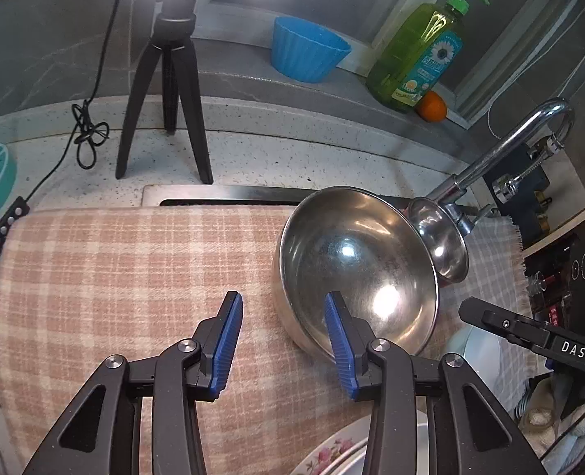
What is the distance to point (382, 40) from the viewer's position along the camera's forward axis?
32.6 cm

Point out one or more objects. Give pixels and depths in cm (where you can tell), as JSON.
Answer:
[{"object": "orange", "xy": [433, 105], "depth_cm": 37.9}, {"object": "blue cup", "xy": [305, 50], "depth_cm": 24.3}, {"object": "flowered plate", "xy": [322, 460]}, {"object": "green soap bottle", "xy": [424, 58], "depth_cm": 26.4}, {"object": "checked cloth", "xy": [125, 271], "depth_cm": 17.0}, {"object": "large steel bowl", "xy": [357, 271], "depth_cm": 21.8}]

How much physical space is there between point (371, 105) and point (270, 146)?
0.575 feet

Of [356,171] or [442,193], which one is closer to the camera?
[442,193]

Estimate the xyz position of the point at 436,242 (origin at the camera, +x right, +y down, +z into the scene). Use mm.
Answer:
(187, 7, 289)

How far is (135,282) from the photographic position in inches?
6.69

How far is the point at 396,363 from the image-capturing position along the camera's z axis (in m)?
0.068

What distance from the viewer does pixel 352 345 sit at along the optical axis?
0.080m

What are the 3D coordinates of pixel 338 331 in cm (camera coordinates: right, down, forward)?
(1.8, 3.6, 9.0)

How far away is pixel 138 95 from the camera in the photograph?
15.9 cm

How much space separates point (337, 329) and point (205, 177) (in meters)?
0.225

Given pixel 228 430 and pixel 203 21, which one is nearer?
pixel 228 430

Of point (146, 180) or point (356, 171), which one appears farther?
point (356, 171)

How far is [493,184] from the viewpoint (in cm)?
39.0

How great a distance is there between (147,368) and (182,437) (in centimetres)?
3.3

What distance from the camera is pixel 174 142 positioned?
27.9 cm

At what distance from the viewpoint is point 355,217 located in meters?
0.218

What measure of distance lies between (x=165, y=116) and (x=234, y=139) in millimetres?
101
